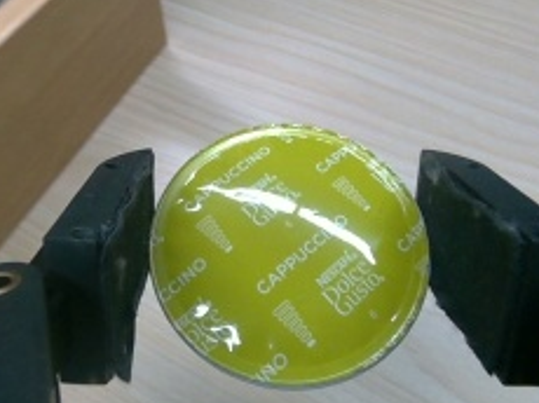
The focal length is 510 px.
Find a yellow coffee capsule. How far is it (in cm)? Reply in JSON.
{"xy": [291, 237], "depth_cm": 8.7}
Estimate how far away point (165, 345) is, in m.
0.181
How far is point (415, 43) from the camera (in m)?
0.265
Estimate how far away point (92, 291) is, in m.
0.070
